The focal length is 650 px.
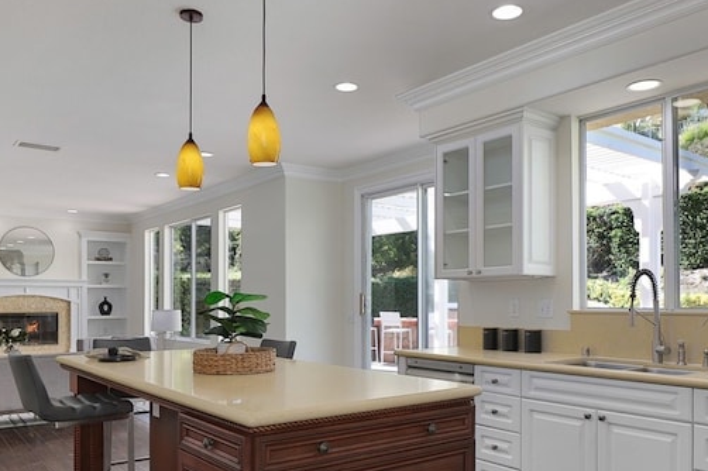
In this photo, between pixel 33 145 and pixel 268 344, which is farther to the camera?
pixel 33 145

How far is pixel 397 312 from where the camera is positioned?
640 centimetres

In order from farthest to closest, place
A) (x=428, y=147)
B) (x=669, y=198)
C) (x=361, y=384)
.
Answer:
(x=428, y=147) → (x=669, y=198) → (x=361, y=384)

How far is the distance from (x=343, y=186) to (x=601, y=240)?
3635 mm

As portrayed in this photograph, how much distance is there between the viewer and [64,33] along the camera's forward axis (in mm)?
3514

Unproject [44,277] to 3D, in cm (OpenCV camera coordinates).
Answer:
(-506, 68, 1069)

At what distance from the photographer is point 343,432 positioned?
1932 mm

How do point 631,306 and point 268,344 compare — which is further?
point 268,344

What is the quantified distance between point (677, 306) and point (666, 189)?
0.66 metres

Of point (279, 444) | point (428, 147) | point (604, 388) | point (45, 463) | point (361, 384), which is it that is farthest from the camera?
point (428, 147)

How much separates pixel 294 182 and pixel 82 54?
3266 millimetres

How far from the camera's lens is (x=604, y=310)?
151 inches

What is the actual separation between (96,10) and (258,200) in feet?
13.9

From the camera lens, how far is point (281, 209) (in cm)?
692

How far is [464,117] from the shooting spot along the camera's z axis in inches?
168

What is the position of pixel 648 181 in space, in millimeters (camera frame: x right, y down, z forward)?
(1724, -317, 3818)

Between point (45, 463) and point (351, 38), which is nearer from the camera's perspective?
point (351, 38)

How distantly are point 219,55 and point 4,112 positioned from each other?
86.7 inches

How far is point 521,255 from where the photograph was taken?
3946 millimetres

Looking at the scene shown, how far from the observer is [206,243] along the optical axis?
8.95 metres

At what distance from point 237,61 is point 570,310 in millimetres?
2527

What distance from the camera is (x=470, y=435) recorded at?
2.26 m

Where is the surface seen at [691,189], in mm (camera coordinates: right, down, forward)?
(1858, -251, 3580)
